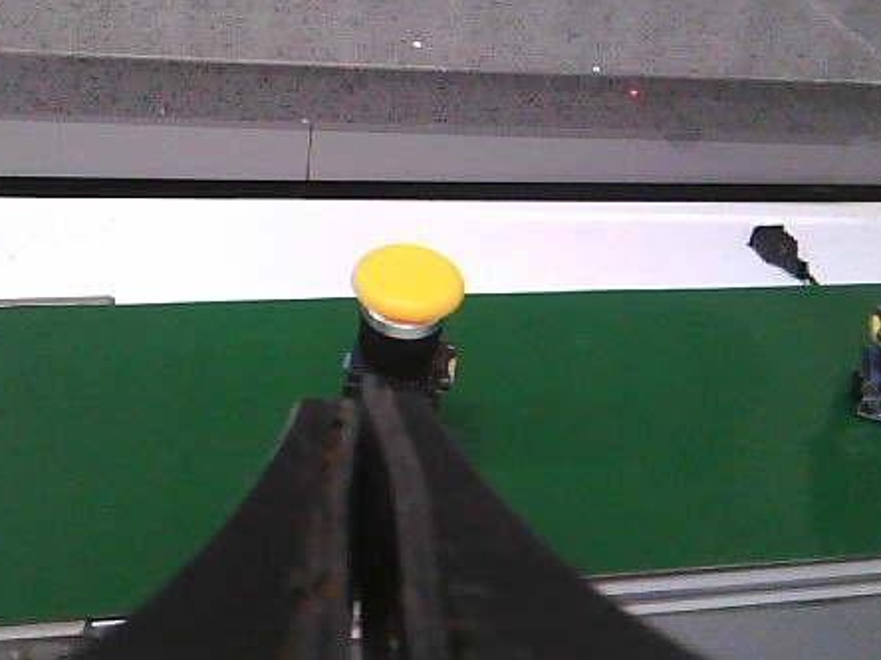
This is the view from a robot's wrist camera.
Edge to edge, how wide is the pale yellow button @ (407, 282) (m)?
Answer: 0.037 meters
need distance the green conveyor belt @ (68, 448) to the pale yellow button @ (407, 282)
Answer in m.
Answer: 0.136 meters
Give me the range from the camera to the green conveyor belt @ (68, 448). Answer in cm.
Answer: 34.8 centimeters
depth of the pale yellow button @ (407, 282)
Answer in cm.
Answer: 32.7 centimeters
